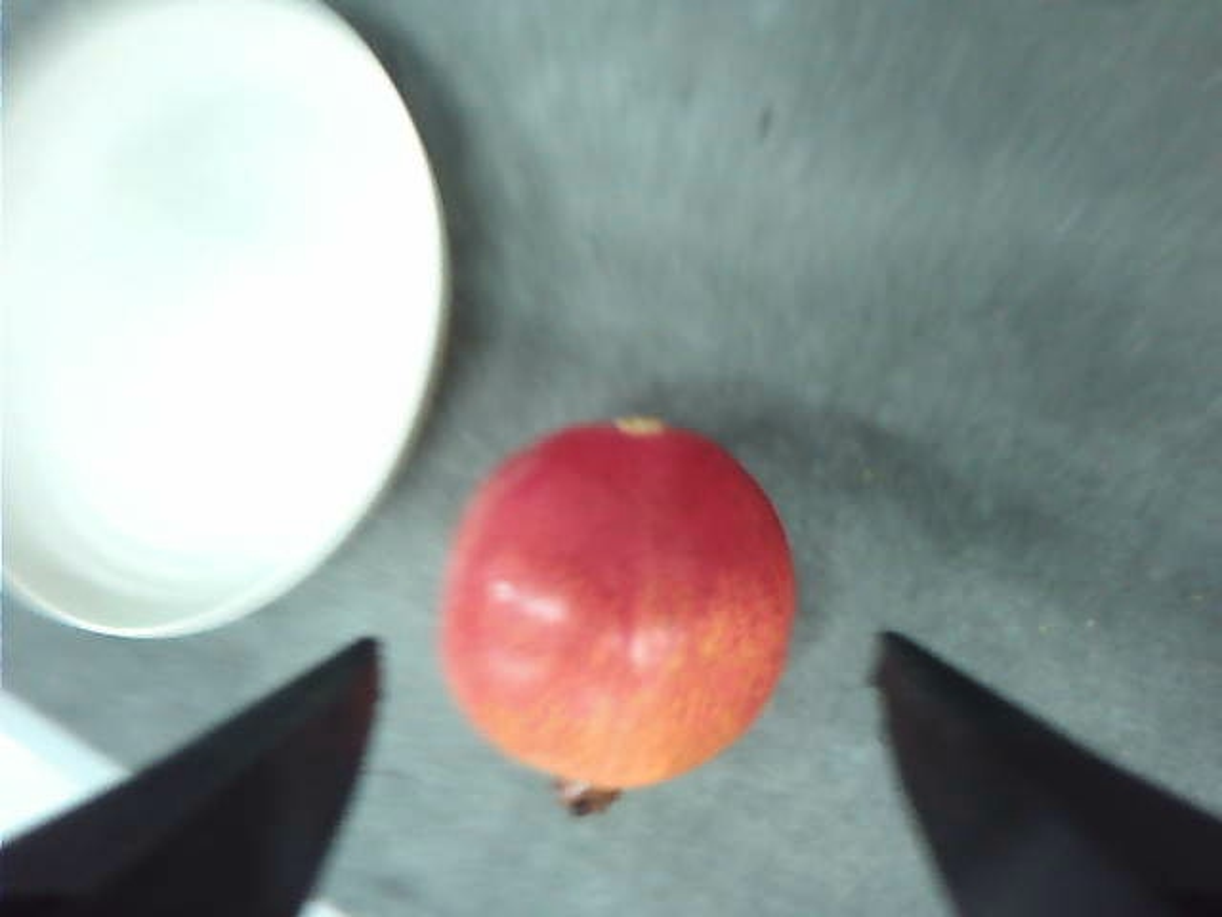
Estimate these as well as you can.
**I'm about to grab the pomegranate located at (617,606). How wide is it? Roughly is fine. Write numbers in words.**
Eight centimetres.

**How far is the pomegranate located at (617,606) from me, looking through this camera? Roughly is fine. Write numbers in words.**
Sixteen centimetres.

**what is distance of the white plate located at (226,256) to the camera
Roughly is fine. Write numbers in words.**
Twenty-eight centimetres.

